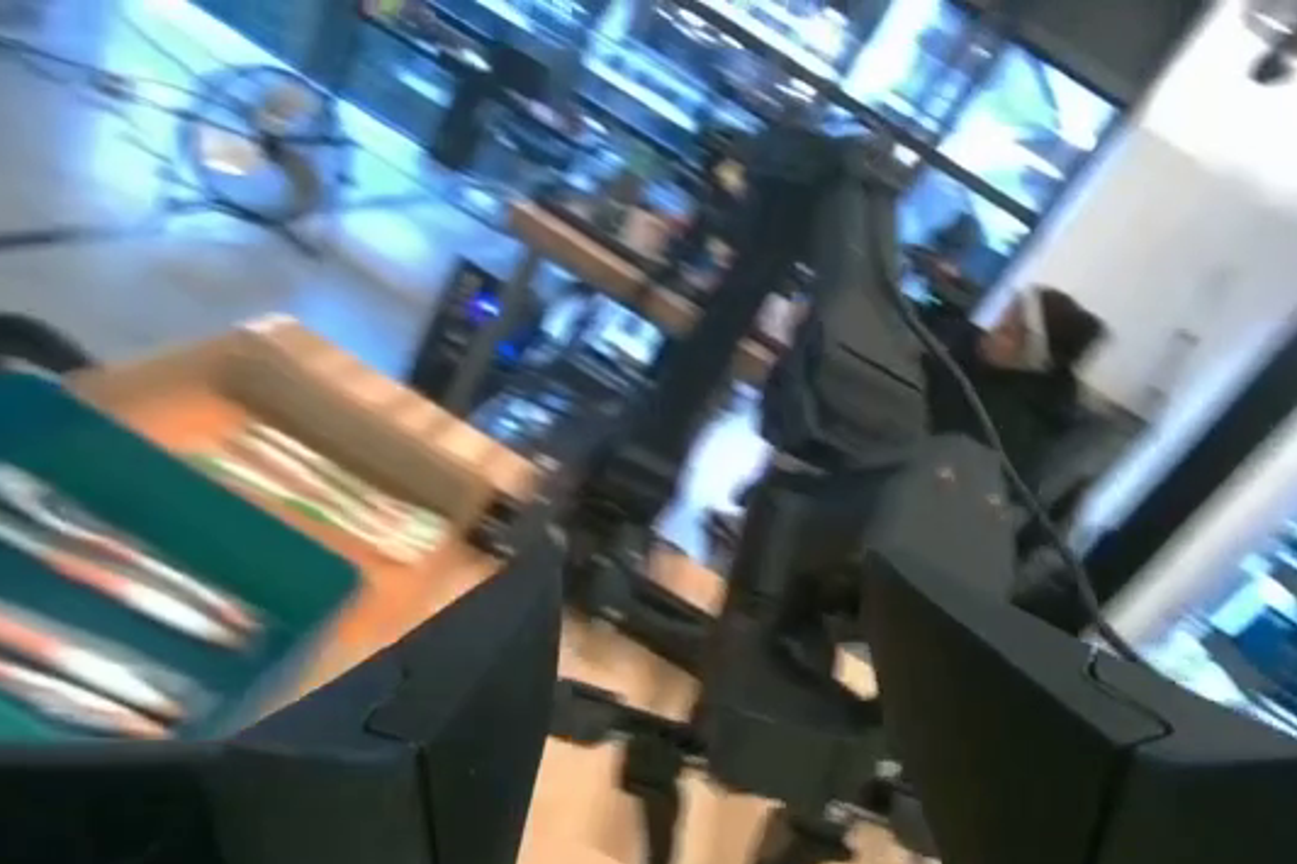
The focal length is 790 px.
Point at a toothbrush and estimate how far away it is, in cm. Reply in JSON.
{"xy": [3, 478], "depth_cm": 47.5}
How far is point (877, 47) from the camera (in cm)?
409.5
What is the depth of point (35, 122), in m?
2.847
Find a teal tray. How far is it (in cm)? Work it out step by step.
Pixel: (13, 422)
Edge pixels: (43, 614), (150, 443)
Size in the image = √((150 − 43)² + (614 − 443)²) = 202 px
Real size ≈ 11.3 cm
Depth = focal length × real size ÷ size in the image = 790 × 11.3 ÷ 202 = 44.2 cm
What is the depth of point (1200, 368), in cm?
389.5
